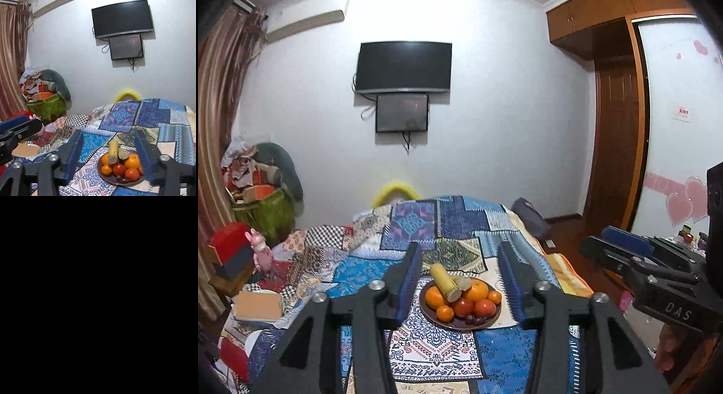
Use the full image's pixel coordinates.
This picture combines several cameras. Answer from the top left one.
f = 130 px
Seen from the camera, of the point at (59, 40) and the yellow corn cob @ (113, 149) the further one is the point at (59, 40).
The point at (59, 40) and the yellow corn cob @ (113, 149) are 1.8 m apart.
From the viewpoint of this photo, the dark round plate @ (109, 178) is 0.4 m away.
